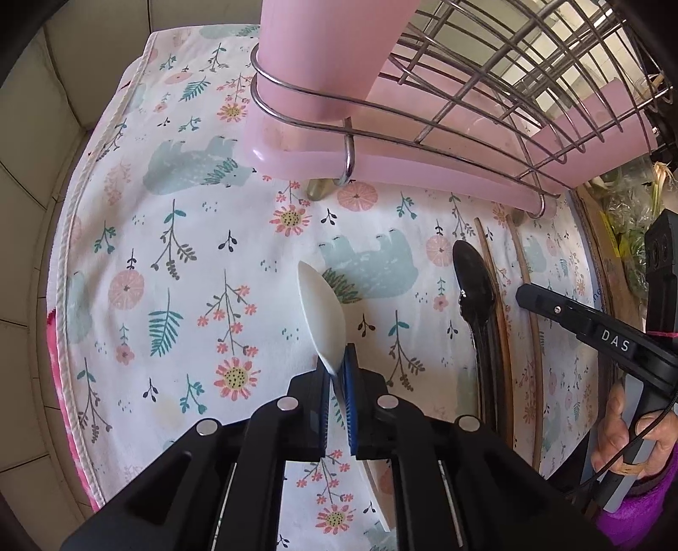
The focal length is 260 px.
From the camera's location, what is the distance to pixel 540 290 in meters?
0.153

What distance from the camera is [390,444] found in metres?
0.065

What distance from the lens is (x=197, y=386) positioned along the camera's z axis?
106mm

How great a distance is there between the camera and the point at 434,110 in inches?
6.78

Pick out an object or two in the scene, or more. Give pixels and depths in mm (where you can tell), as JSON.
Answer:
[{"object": "pink holder", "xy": [314, 55]}, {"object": "floral cloth", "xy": [178, 263], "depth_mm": 112}, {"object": "white spoon", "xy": [319, 314], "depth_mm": 112}]

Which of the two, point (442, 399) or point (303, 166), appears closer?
point (303, 166)

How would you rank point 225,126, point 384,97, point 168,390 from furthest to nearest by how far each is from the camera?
point 384,97 → point 225,126 → point 168,390

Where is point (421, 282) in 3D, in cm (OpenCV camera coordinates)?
(5.0, -0.3, 14.7)

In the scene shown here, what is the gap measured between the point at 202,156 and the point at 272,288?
9.1cm

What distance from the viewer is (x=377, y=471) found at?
0.115m

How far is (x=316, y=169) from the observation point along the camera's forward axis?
0.115m

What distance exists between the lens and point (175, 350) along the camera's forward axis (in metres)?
0.106

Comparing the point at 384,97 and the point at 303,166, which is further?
the point at 384,97

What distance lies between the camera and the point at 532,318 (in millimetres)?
176

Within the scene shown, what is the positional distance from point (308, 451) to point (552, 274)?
0.872ft

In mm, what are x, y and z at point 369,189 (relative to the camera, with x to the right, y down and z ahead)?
(20, -60, 151)

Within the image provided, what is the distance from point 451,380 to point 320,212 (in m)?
0.126

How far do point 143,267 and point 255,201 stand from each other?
2.76 inches
